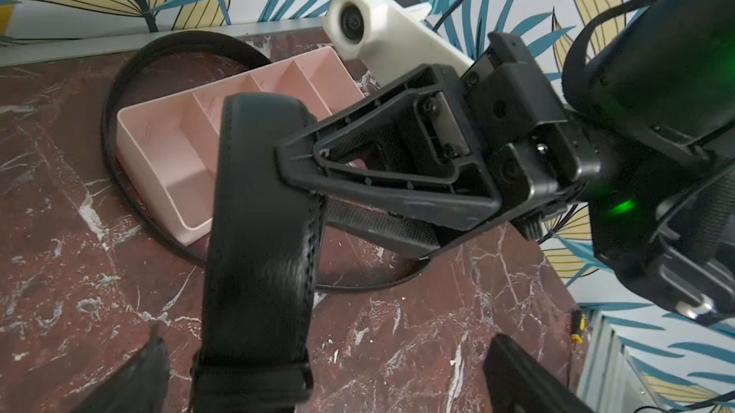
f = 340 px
Could you tell me how far to the left or right the black belt at 250,369 is from the fingers?
1: left: 2.5 cm
2: right: 2.5 cm
Answer: 1
Range to the black belt at 250,369?
1: 5.4 cm
2: 11.0 cm
Answer: 2
Point the gripper at the black belt at 250,369: going by the camera picture, up or down?
1: down
2: up
Answer: 1
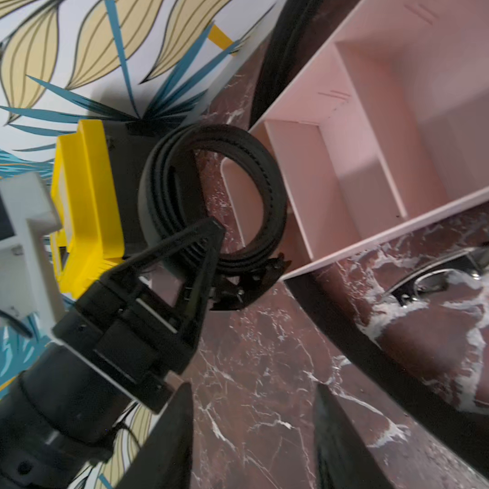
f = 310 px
Range to the belt at 250,263?
1: 22.4 cm
2: 46.1 cm
3: 94.9 cm
4: 195.5 cm
Answer: 1
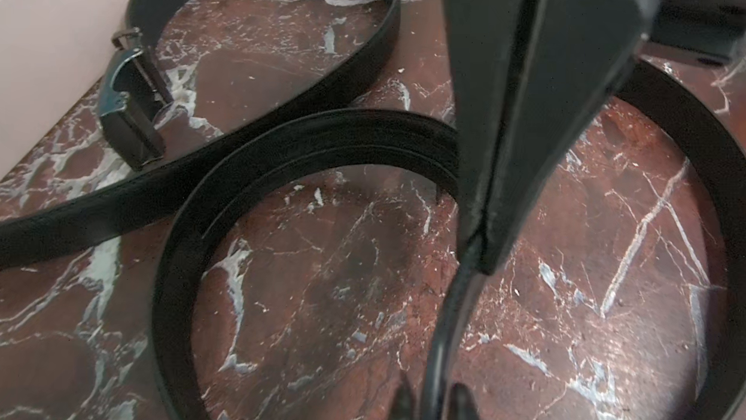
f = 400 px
Range to the strap at 7,244?
1: 53.8 cm
2: 11.2 cm
3: 31.9 cm
4: 18.9 cm
Answer: 4
